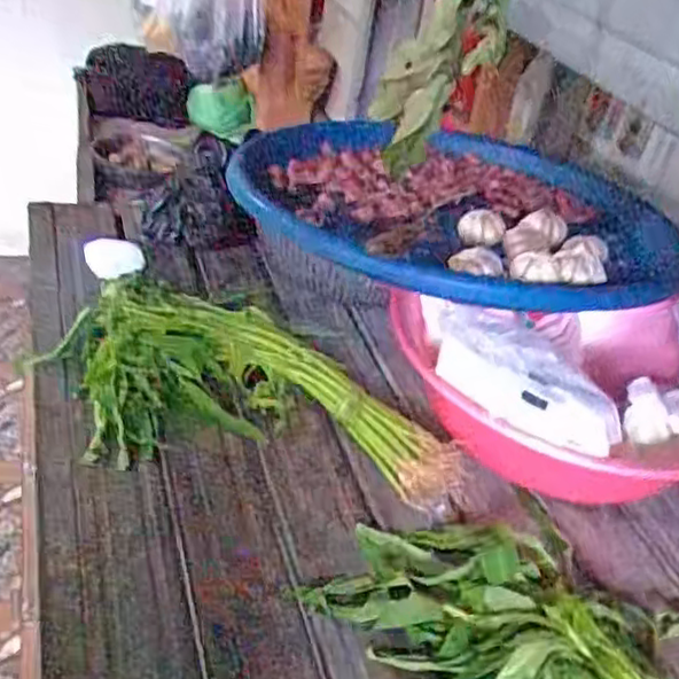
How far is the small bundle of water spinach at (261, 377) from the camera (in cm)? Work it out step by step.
Endpoints: (23, 366), (407, 417)
Real span: about 36.9 cm
Span in pixels = sqrt((407 - 23)^2 + (417 - 366)^2) = 387 px
Focal length: about 790 px
Distance = focal length * real span / span in pixels = 790 * 36.9 / 387 = 75.3 cm
